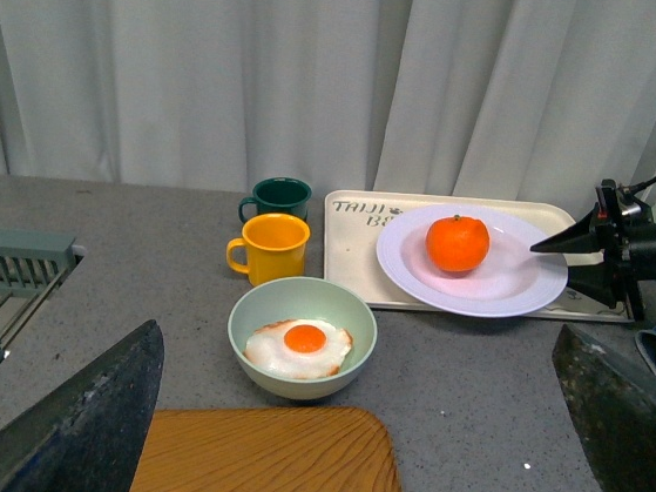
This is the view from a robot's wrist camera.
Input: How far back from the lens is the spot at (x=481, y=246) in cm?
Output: Approximately 55.8 centimetres.
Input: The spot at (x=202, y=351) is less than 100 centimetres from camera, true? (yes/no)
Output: Yes
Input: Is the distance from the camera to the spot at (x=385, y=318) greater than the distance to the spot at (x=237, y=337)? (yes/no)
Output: Yes
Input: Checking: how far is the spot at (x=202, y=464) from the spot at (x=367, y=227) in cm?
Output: 41.8 centimetres
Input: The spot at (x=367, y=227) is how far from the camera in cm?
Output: It's roughly 68.4 centimetres from the lens.
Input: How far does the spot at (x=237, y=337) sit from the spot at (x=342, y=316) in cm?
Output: Around 11.0 centimetres, point to point.
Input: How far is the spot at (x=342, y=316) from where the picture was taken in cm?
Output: 47.2 centimetres from the camera.
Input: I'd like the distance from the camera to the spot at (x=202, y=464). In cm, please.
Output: Maybe 34.5 centimetres.
